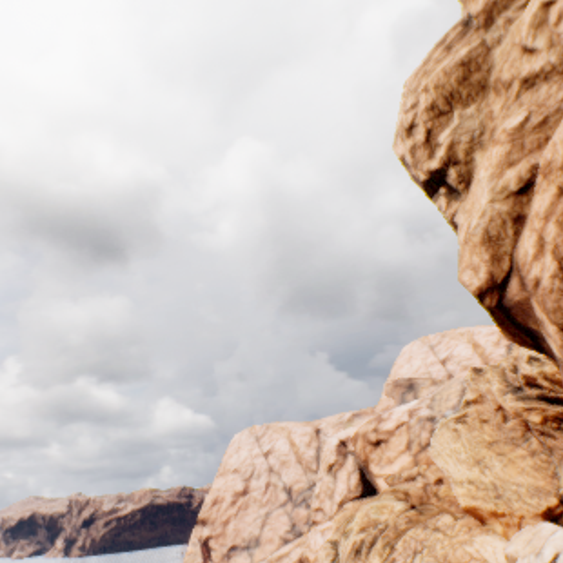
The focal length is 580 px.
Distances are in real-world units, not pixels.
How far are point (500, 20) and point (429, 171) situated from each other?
2.91 m

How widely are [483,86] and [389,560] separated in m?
61.4

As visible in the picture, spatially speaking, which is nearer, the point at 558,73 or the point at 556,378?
the point at 558,73

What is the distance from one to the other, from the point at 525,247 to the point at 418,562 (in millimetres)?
60767

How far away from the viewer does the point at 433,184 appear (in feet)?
42.0

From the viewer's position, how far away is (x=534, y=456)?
181 ft

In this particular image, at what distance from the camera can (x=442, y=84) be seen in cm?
1214

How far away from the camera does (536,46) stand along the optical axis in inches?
376

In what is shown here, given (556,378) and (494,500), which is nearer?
(556,378)

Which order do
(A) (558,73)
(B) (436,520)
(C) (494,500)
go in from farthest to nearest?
(B) (436,520) → (C) (494,500) → (A) (558,73)

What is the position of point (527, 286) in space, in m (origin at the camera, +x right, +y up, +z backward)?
(3.30, -0.09, -8.48)

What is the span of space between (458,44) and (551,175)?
6.36 m

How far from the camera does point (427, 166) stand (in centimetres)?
1258

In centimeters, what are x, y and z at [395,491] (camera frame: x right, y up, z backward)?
(1337, -2602, -7270)

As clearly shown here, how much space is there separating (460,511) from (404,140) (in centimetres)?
6450

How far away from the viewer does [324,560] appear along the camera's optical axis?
68.8 meters

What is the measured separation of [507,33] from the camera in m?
10.9

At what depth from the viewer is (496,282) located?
30.2 ft

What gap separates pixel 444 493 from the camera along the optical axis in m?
70.8

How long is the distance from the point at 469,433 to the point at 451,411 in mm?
18852

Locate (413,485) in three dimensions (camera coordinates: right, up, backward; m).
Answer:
(15.64, -25.44, -73.27)

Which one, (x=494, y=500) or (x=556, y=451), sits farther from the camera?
(x=494, y=500)

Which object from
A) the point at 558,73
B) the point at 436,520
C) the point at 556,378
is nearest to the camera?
the point at 558,73
